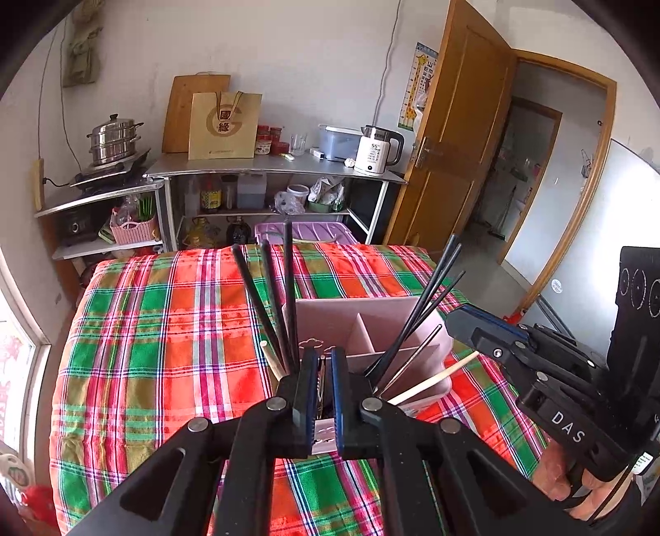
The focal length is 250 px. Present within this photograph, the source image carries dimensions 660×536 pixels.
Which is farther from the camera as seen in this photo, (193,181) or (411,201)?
(411,201)

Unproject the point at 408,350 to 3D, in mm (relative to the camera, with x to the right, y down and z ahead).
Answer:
(74, 56, 215)

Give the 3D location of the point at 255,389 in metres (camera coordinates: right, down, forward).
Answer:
(-0.084, 0.118, 0.275)

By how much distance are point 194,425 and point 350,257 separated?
19.14 inches

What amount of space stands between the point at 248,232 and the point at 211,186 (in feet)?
1.188

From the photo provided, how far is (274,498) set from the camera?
18.2 centimetres

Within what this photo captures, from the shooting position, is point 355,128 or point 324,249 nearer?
point 324,249

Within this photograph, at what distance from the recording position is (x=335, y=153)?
1.197 meters

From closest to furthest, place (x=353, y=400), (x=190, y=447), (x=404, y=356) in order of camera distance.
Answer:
1. (x=190, y=447)
2. (x=353, y=400)
3. (x=404, y=356)

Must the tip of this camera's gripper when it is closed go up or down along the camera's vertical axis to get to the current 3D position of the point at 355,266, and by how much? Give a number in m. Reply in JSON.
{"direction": "up", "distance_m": 0.078}

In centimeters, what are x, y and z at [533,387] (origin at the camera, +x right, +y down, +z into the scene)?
(9.1, 4.3, 7.7)

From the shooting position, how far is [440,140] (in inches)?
42.49

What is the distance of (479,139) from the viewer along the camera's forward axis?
1.182m

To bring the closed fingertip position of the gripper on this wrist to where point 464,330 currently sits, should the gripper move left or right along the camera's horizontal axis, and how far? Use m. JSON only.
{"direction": "right", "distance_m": 0.081}

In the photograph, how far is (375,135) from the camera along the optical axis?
3.222 feet

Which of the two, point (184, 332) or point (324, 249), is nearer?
point (184, 332)

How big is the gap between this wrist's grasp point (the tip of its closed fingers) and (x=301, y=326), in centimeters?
9.1

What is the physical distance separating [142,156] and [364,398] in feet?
4.238

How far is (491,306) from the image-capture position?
179.9 centimetres

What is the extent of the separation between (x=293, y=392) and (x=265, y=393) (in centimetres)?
21.5

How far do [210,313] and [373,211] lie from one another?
1109 millimetres

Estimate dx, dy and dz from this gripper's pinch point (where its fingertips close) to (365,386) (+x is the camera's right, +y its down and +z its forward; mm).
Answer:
(15, 2, -41)

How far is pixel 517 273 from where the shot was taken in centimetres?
224.6

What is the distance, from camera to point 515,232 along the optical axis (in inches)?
86.77

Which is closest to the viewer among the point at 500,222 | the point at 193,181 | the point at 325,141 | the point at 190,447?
the point at 190,447

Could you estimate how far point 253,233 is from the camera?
1.415 meters

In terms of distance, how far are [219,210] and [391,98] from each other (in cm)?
126.2
